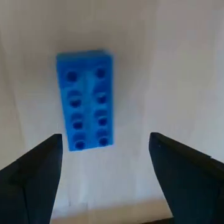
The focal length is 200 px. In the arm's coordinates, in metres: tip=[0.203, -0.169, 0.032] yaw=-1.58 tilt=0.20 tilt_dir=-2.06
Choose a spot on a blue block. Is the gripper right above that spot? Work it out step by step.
Blue block: at (85, 101)
Where the gripper would land: (93, 116)
Offset right in the image: about -0.005 m
Offset up in the image: about 0.012 m
Image right, in the arm's axes = (cos(yaw), sin(yaw)) = (cos(-1.58), sin(-1.58)) = (-0.009, -1.000)
Image up, in the arm's axes = (-sin(yaw), cos(yaw)) = (1.000, -0.009)
Move = offset right * image right + offset up * image up = -0.005 * (-0.009, -1.000) + 0.012 * (1.000, -0.009) = (0.012, 0.005) m
New position = tip + move = (0.203, -0.169) + (0.012, 0.005) = (0.215, -0.164) m
Length of the move = sqrt(0.012^2 + 0.005^2) = 0.013 m
Lined up (within 0.02 m)? 0.013 < 0.02, so yes
